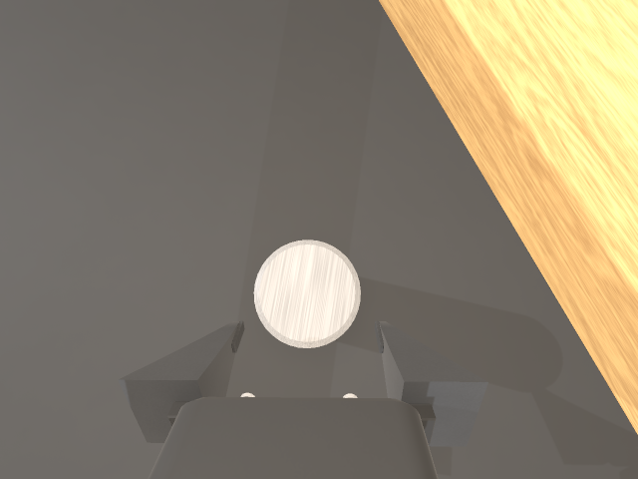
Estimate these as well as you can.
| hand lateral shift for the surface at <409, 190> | 10.1 centimeters right |
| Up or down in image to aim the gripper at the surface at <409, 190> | Up |
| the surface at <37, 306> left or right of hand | Left |
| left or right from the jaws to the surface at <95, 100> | Left |
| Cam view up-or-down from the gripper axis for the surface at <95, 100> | Up |
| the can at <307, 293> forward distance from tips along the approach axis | 2.7 centimeters |
